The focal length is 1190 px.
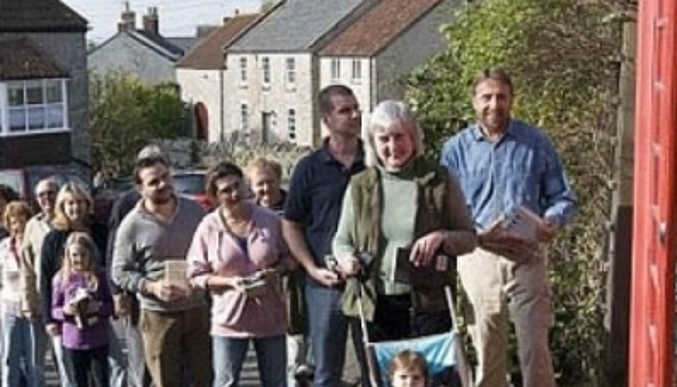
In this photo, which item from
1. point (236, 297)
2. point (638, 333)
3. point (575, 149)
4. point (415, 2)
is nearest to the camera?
point (638, 333)

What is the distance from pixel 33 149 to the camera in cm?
3580

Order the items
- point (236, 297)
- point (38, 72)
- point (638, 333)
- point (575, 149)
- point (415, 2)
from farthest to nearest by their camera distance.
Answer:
point (415, 2) → point (38, 72) → point (575, 149) → point (236, 297) → point (638, 333)

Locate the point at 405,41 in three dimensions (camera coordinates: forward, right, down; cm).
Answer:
(4665, 261, -596)

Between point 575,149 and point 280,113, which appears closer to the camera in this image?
point 575,149

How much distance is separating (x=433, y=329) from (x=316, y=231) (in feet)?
2.91

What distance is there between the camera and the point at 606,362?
706cm

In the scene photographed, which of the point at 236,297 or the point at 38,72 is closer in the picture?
the point at 236,297

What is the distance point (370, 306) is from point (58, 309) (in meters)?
2.73

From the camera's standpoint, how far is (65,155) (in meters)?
36.8

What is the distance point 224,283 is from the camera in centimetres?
644

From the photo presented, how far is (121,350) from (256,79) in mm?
46168

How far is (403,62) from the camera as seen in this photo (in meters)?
46.8

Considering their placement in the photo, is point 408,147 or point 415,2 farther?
point 415,2

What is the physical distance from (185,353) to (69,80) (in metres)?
30.6

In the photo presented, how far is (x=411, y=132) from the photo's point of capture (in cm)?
562

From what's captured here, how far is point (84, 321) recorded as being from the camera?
749 centimetres

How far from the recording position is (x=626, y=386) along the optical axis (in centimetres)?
700

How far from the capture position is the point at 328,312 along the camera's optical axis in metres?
6.17

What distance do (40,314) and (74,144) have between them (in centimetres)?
2925

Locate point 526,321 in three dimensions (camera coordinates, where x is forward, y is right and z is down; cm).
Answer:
(605, 95, 65)

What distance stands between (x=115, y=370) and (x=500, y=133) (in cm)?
344

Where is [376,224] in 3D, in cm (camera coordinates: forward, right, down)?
(563, 18, 14)
